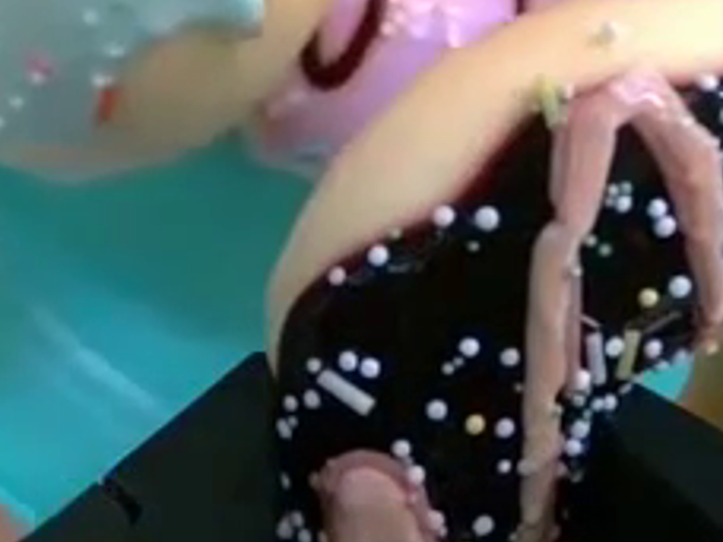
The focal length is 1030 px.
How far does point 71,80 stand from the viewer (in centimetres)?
9.8

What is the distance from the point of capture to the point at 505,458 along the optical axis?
3.39 inches

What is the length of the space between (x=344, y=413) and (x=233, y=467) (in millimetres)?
11

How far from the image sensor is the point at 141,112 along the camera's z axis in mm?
101

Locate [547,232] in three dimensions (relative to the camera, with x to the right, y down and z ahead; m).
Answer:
(0.015, -0.003, 0.083)

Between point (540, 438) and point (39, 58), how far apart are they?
5.8cm

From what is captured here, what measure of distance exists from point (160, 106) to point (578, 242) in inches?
1.69

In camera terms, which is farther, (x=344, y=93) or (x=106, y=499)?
(x=344, y=93)

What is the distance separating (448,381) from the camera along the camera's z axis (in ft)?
0.28

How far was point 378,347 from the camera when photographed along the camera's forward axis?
0.08 meters

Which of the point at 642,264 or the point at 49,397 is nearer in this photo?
the point at 642,264

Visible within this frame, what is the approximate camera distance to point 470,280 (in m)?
0.08

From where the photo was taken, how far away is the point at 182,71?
0.10 m

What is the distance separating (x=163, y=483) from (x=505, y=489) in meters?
0.03

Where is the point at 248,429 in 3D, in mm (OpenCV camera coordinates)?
(-9, 13, 85)

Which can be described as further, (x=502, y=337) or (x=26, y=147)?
(x=26, y=147)

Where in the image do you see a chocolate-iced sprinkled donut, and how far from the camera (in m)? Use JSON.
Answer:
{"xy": [696, 309], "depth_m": 0.087}

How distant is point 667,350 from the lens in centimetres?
8.8
